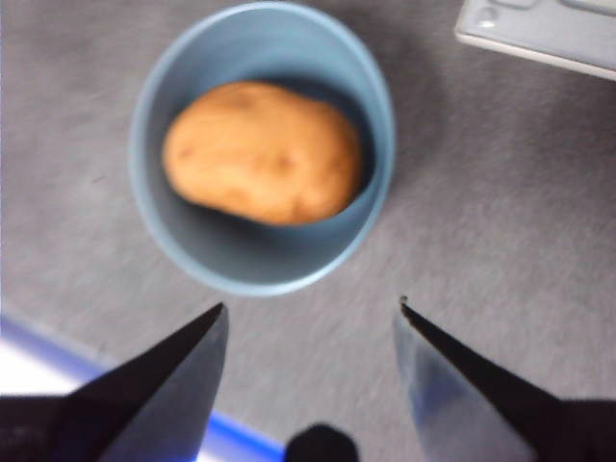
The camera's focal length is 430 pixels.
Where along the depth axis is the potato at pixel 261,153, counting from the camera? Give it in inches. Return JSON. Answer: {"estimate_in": 6.9}
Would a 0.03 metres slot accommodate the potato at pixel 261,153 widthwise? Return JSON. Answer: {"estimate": false}
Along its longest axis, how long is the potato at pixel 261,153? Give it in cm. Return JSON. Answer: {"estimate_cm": 8.7}
